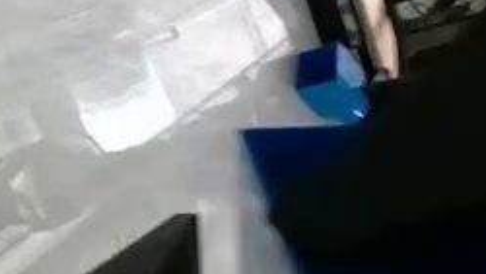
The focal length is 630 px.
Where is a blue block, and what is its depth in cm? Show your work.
Pixel: (329, 70)
Edges: (298, 89), (364, 79)
Size in the image = sqrt((364 - 298)^2 + (89 - 79)^2) = 67 px
Physical size: about 4.7 cm
Depth = focal length * physical size / size in the image = 630 * 4.7 / 67 = 44.2 cm
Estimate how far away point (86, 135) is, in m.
0.251
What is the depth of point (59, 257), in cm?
22.6
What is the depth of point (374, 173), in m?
0.095
